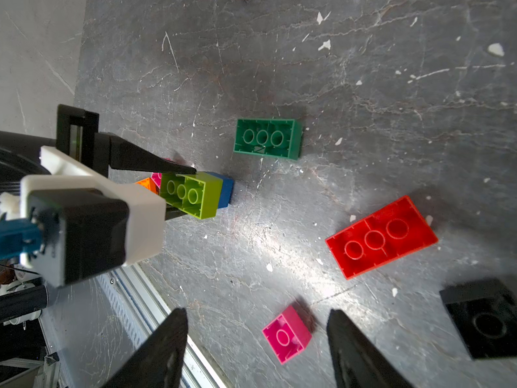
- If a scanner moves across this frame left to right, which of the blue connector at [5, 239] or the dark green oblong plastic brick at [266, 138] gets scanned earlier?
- The blue connector.
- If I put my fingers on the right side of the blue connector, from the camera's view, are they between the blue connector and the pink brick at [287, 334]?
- Yes.
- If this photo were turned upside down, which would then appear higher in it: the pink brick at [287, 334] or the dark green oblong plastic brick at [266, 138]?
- The pink brick.
